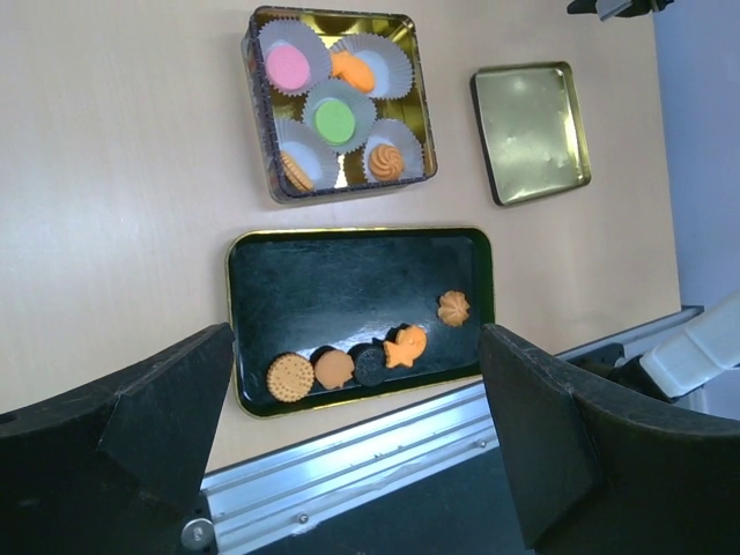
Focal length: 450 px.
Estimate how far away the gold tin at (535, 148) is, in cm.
58.3
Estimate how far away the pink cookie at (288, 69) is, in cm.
42.2
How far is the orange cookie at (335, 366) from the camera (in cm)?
46.2
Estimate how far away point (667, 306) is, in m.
0.745
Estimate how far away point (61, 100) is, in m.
0.378
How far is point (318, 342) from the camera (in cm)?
47.8
